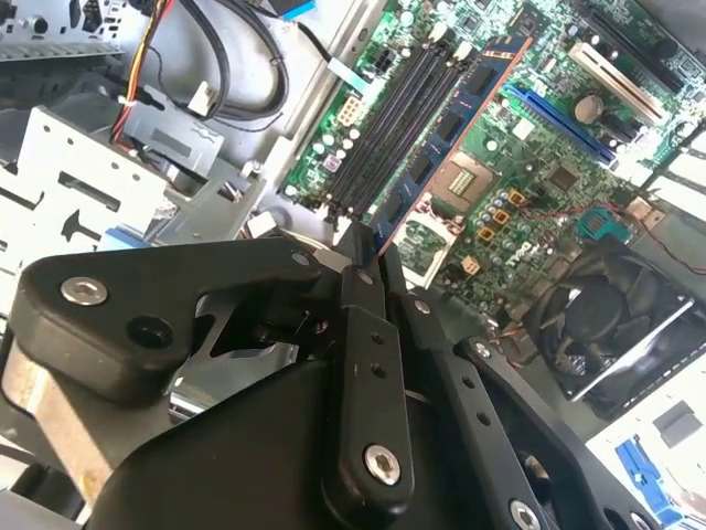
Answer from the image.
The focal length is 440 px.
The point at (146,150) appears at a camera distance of 30 centimetres.
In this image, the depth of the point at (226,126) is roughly 34 centimetres.
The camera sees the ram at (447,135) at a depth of 14 centimetres.
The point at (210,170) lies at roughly 31 centimetres from the camera.
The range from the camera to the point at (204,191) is 29 centimetres.
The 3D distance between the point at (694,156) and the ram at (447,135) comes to 29 centimetres.
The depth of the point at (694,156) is 32 centimetres.
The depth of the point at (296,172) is 34 centimetres.
